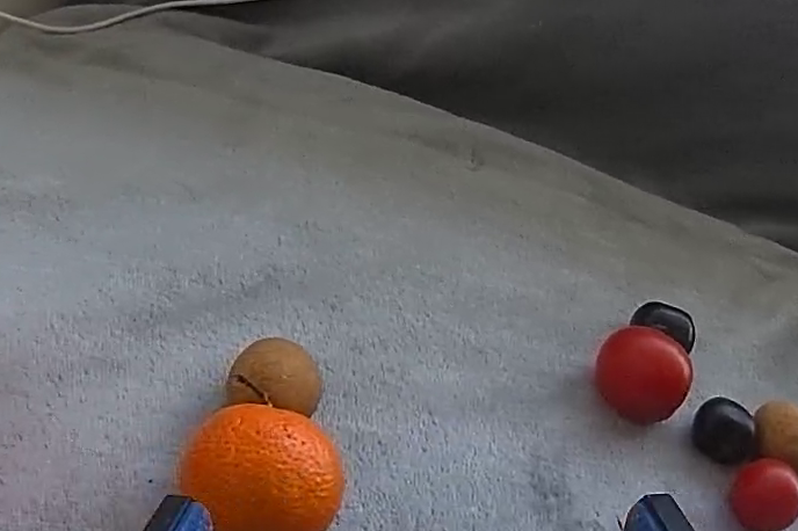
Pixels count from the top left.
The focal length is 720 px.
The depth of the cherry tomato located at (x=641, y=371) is 219 mm.
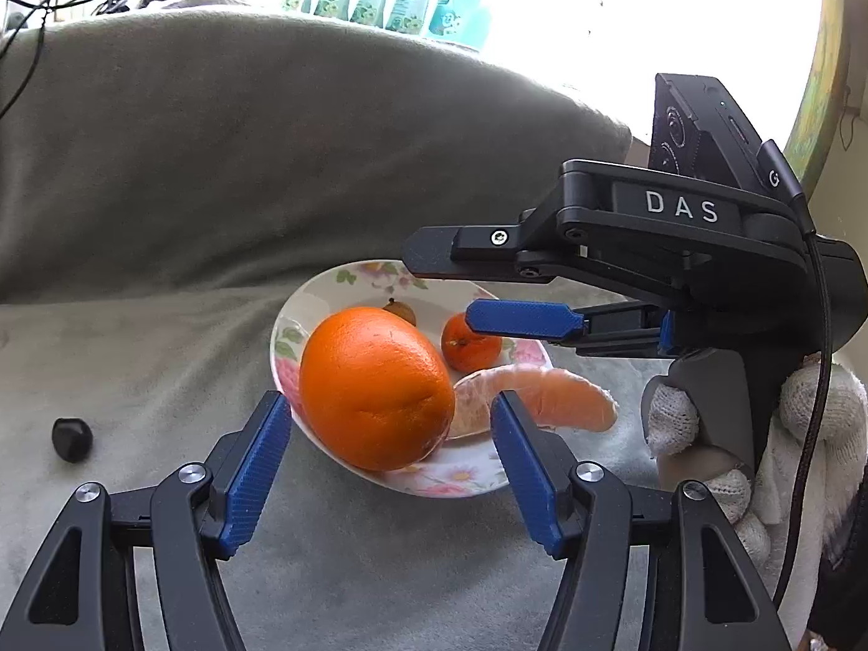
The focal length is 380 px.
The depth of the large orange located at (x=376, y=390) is 138 mm.
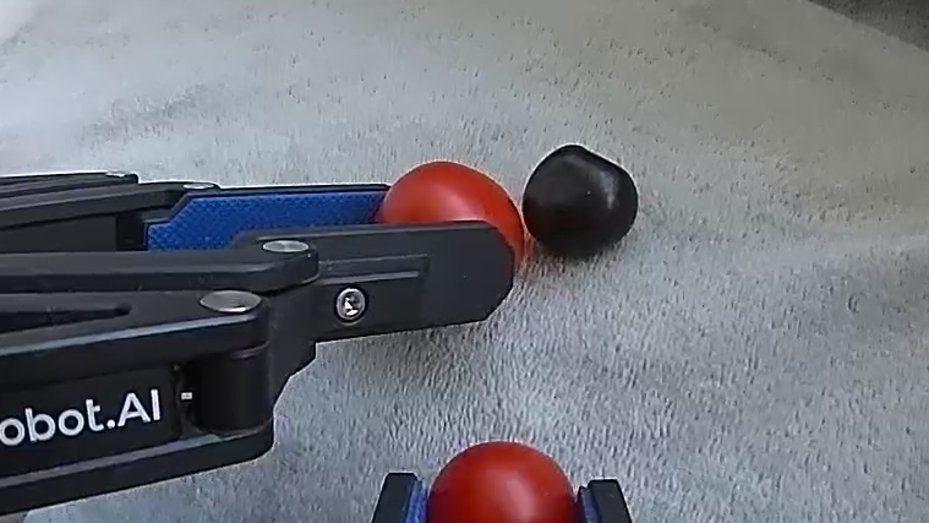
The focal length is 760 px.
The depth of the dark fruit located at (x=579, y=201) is 158 mm.
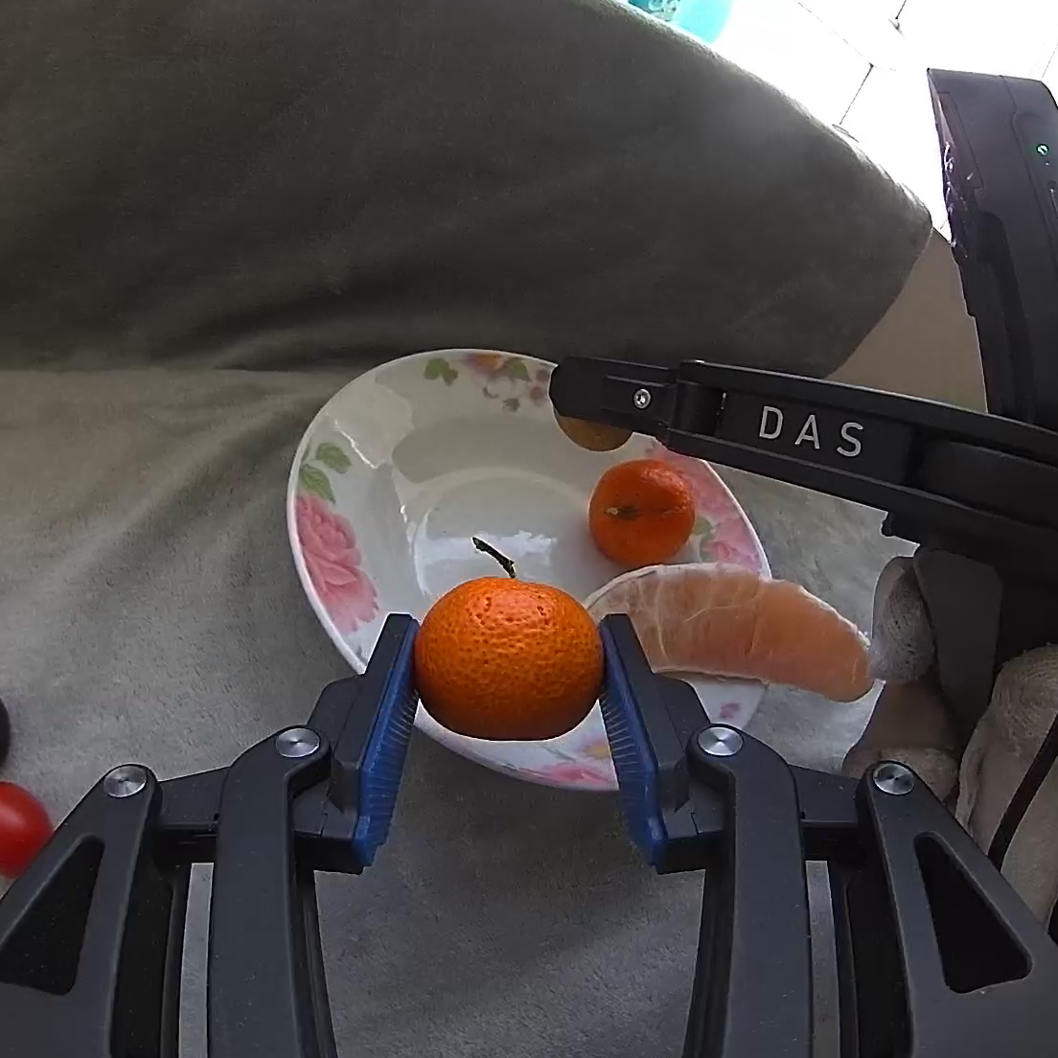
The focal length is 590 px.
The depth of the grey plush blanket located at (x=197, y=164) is 186 mm.
